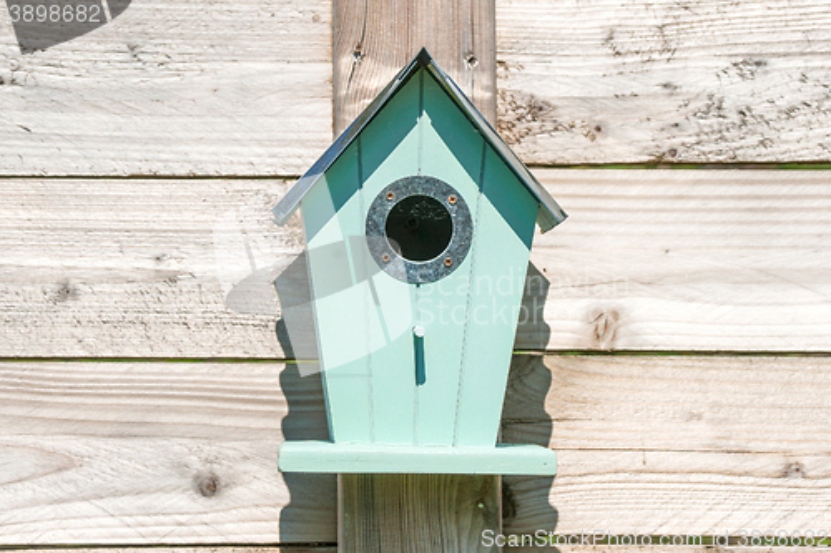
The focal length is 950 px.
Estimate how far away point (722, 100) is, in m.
0.663
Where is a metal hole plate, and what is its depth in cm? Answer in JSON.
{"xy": [389, 249], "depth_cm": 54.3}
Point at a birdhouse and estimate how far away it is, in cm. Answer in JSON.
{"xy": [417, 286], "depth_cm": 54.5}
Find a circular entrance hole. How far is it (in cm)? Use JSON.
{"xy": [419, 228], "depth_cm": 55.5}
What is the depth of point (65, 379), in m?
0.653
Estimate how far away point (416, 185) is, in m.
0.546
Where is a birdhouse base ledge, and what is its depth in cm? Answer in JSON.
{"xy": [414, 459], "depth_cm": 51.8}
